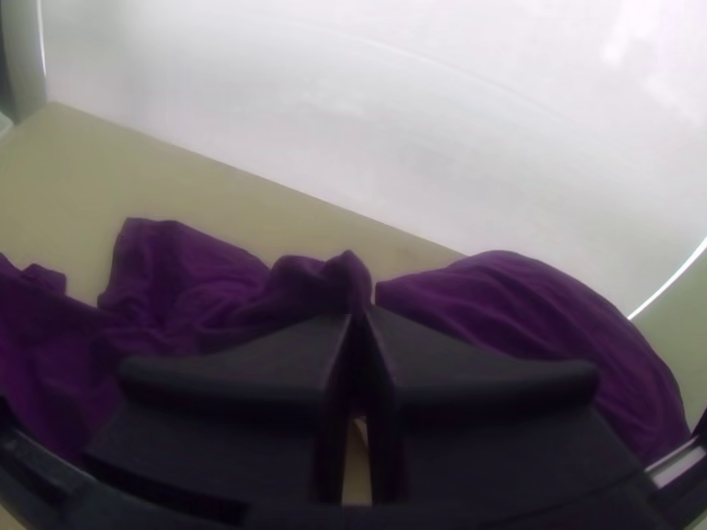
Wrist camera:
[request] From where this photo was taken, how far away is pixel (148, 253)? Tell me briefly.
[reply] Close to 28.9 centimetres.
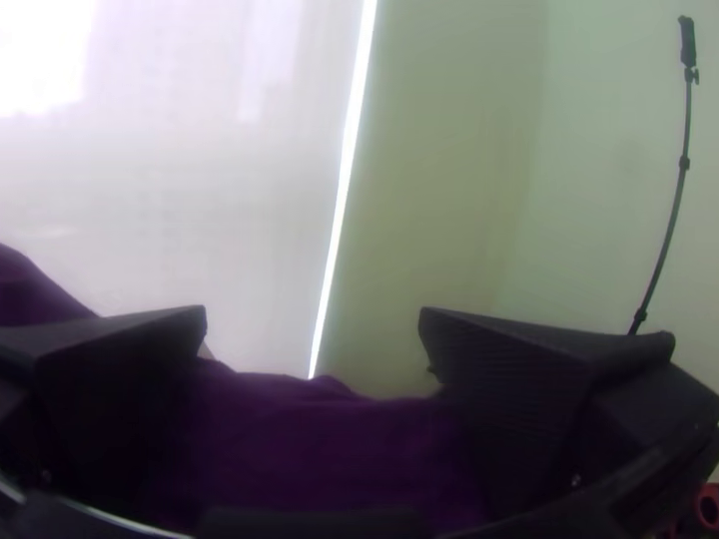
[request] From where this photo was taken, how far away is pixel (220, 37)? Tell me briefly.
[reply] Close to 33.8 centimetres.
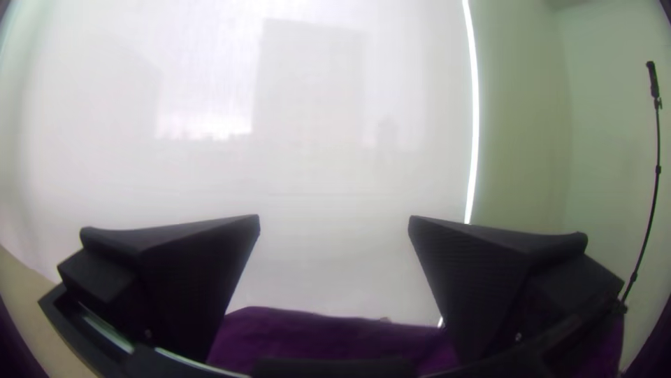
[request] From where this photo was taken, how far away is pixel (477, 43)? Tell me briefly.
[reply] Close to 53.8 centimetres.
